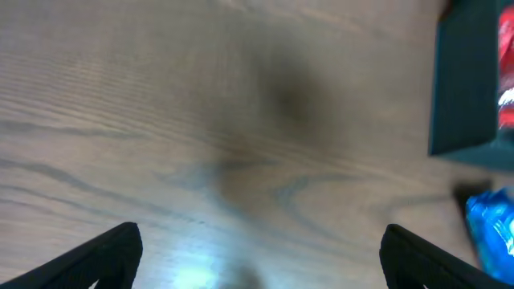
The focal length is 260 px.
distance camera to the Oreo packet at (491, 229) (cm): 25.0
required lateral move for the Oreo packet at (491, 229): right
